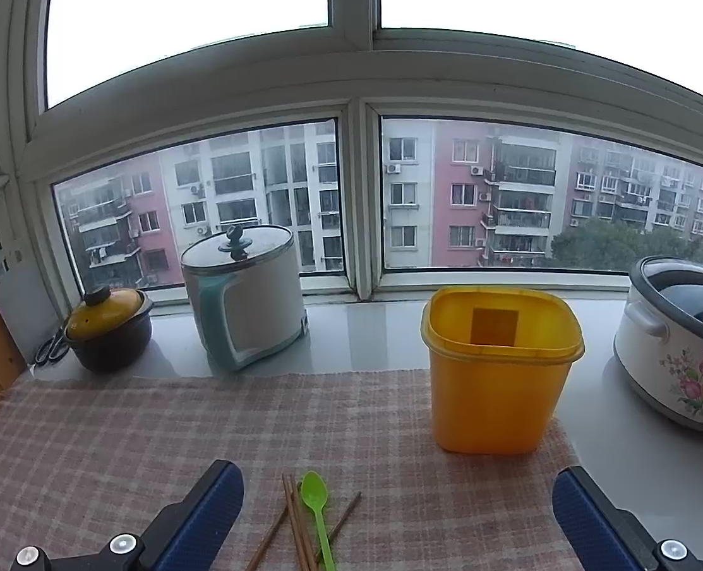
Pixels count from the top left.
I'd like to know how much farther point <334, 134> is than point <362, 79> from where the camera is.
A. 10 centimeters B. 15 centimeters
A
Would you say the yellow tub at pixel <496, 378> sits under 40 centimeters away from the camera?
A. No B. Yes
B
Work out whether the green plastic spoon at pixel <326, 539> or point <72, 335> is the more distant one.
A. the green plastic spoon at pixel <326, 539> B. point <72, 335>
B
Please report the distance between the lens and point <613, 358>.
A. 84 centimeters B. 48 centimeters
B
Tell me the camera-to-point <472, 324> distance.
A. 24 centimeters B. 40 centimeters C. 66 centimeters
B
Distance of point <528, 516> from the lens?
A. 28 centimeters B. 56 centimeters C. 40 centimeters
A
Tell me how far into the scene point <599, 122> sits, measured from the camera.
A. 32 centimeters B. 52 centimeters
B
